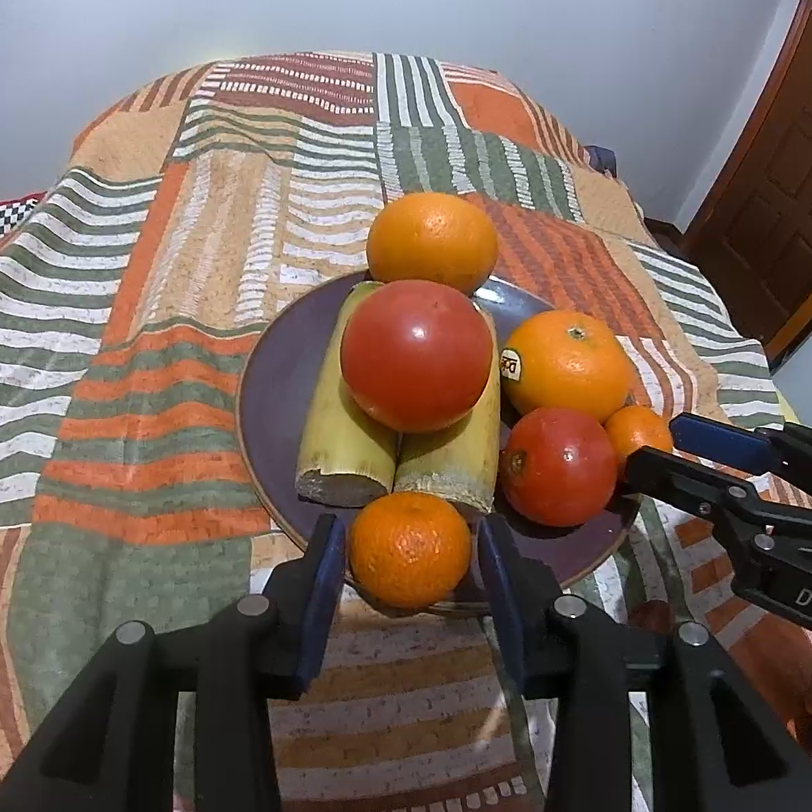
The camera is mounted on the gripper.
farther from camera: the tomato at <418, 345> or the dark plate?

the dark plate

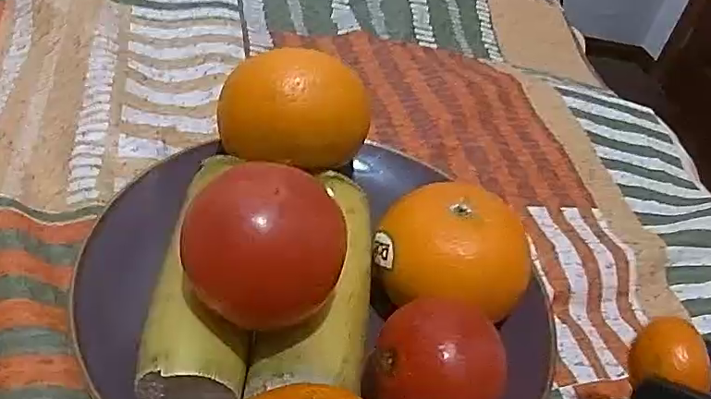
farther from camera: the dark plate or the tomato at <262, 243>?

the dark plate

